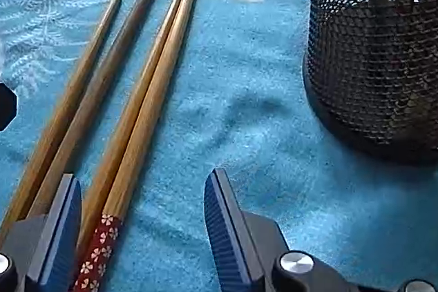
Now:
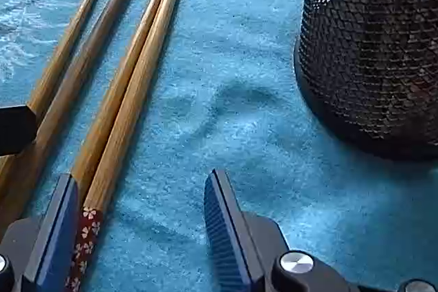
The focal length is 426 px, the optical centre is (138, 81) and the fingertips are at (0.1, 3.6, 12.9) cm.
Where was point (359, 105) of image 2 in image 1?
[363, 113]
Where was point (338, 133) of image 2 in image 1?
[344, 140]
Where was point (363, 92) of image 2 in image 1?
[366, 101]
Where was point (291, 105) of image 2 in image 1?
[300, 115]
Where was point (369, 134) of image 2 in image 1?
[374, 141]
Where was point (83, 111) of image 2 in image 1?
[103, 125]
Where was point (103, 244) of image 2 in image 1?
[122, 248]
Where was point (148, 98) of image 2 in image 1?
[164, 110]
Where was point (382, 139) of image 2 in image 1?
[386, 145]
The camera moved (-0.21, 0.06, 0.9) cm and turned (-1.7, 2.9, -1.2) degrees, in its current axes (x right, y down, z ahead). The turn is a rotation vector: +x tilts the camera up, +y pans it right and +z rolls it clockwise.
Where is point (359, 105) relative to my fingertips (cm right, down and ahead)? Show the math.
Match in image 1: (363, 113)
Lens distortion: large, but it mostly cancels out here
Corrected for the turn = (363, 113) rotated by (1.7, -2.9, 1.2) degrees = (335, 104)
Shift in x = 335 - 359 = -24 px
Pixels from centre = 335 - 138 = 197 px
Depth = (focal length × move right - pixels from centre × move ahead) / shift = (426 × (-0.21) - 197 × 0.9) / (-24) = (-89.46 - 177.3) / (-24) = -266.76 / (-24) = 11.1 cm
Right of the camera ≈ 6.4 cm
Down from the camera ≈ 0.7 cm
Offset = (right, down, depth) - fingertips = (6.4, 0.7, 11.1) - (0.1, 3.6, 12.9) = (6.3, -2.9, -1.8) cm
Between the fingers? no
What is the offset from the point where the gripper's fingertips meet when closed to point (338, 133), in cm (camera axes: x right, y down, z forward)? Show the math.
Match in image 1: (344, 140)
Lens distortion: too large to triangulate
Estimated depth ≈ 13.1 cm
Right of the camera ≈ 6.7 cm
Down from the camera ≈ 1.7 cm
Offset = (right, down, depth) - fingertips = (6.7, 1.7, 13.1) - (0.1, 3.6, 12.9) = (6.6, -1.9, 0.2) cm
Between the fingers? no
